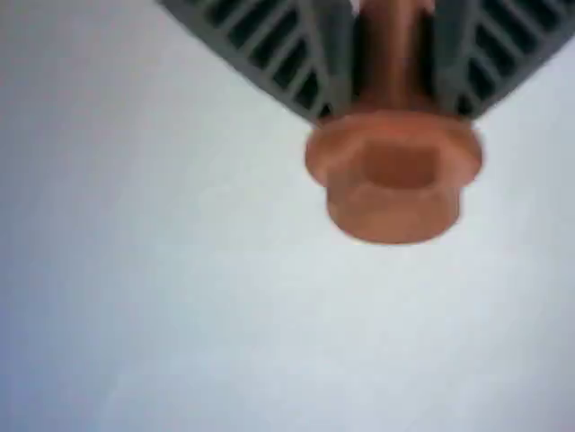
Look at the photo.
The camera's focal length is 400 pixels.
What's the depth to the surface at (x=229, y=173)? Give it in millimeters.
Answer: 197 mm
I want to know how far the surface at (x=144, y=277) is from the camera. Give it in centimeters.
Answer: 20.3 cm
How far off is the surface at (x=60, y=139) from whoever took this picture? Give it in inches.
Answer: 7.4 in
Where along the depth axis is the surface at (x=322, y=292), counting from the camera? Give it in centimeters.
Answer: 21.3 cm
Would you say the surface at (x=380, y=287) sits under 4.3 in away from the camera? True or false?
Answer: false
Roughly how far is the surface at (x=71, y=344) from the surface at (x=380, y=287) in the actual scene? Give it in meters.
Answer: 0.163 m
